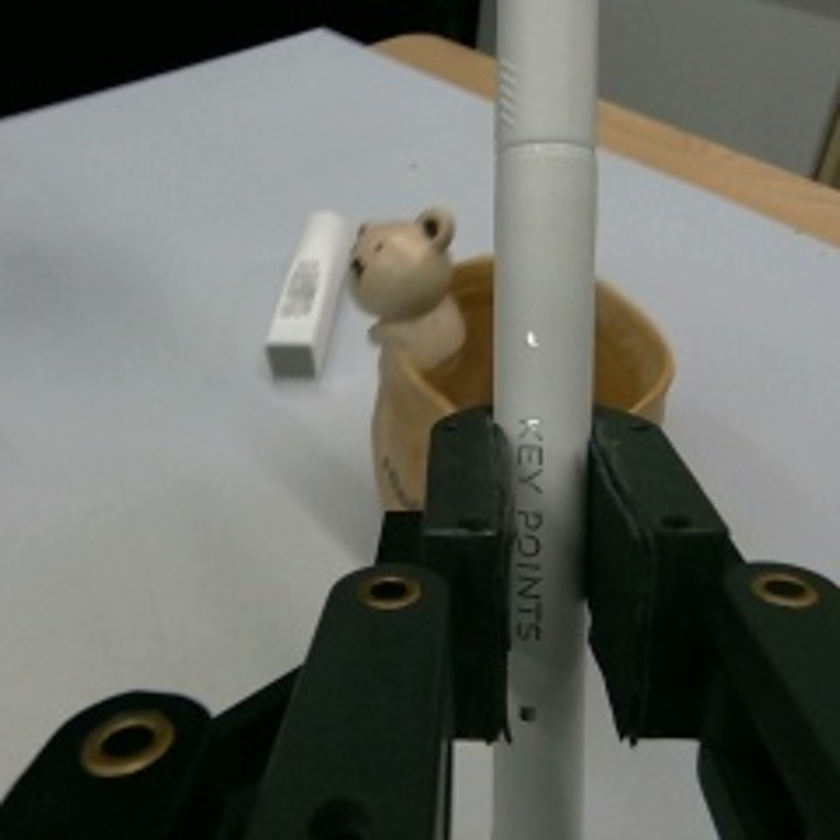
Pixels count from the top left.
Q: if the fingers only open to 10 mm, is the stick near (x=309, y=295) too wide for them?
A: yep
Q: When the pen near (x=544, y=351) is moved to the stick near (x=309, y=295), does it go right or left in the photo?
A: left
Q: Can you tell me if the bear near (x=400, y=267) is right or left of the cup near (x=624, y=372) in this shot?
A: left
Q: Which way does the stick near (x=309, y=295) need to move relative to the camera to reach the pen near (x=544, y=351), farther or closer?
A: closer
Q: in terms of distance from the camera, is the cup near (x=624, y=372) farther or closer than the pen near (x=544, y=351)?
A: farther
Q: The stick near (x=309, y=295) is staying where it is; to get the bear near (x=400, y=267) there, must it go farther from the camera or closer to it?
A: farther
